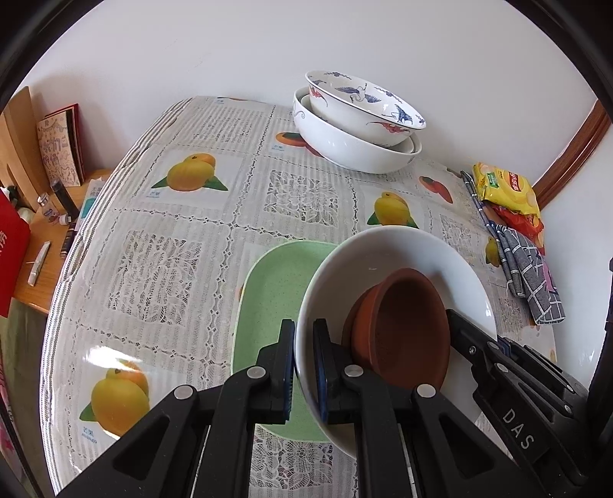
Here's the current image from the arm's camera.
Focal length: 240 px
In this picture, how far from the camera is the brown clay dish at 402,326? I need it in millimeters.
Somewhere near 123 mm.
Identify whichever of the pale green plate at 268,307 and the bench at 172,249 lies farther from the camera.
That's the bench.
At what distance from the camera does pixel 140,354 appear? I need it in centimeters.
It's about 14 cm away.
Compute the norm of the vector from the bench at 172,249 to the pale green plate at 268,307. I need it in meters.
roughly 0.11 m
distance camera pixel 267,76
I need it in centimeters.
Its depth is about 31 cm.
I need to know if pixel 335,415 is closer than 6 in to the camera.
Yes.
